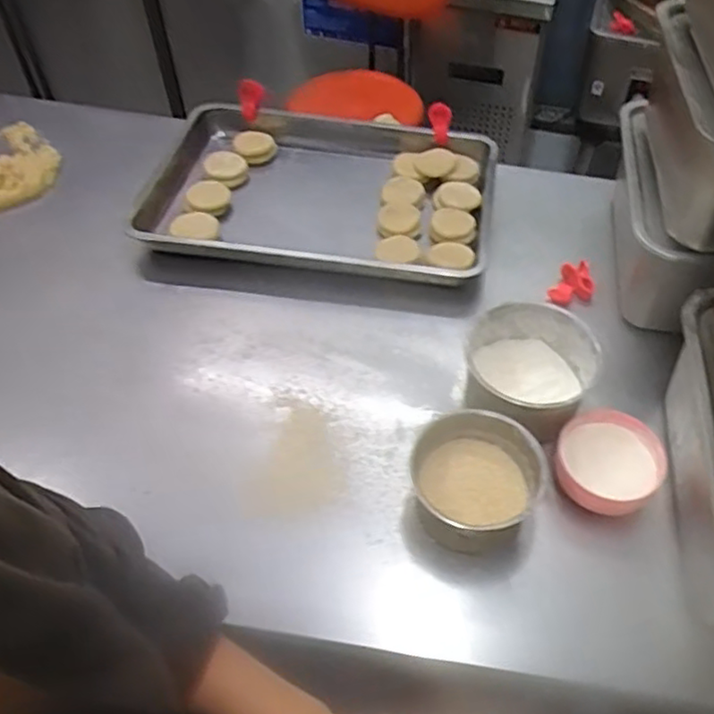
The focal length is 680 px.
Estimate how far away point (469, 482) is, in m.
0.646
